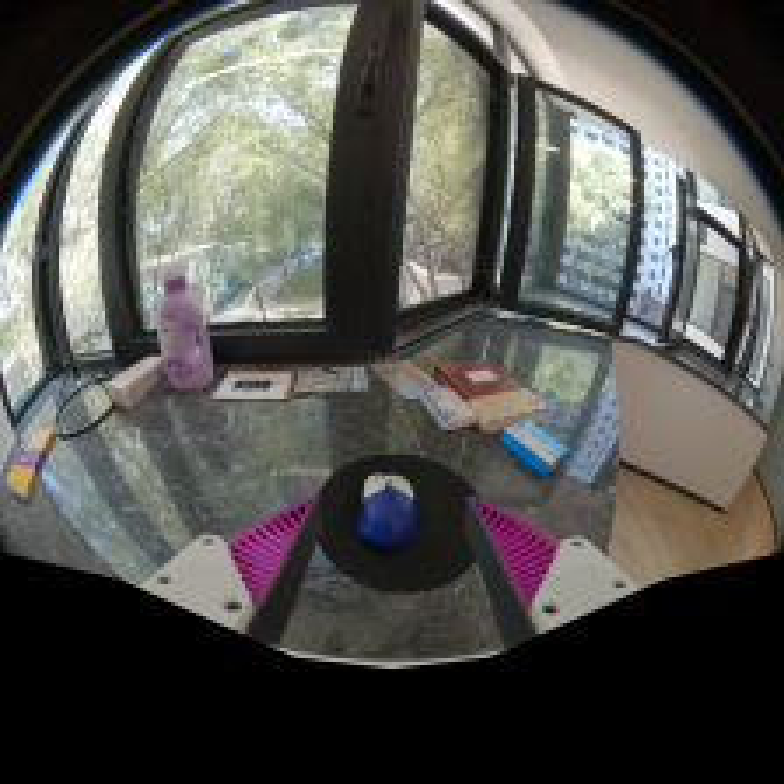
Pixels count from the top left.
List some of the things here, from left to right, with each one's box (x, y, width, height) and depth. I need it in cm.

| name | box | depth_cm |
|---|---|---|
| purple bottle | [158, 259, 56, 133] | 49.5 |
| white card | [214, 371, 80, 28] | 58.8 |
| round black mouse pad | [318, 455, 158, 137] | 31.6 |
| blue computer mouse | [357, 472, 59, 78] | 31.4 |
| dark red box | [434, 360, 88, 42] | 62.0 |
| beige box | [469, 388, 77, 46] | 52.2 |
| blue box | [500, 420, 70, 56] | 47.0 |

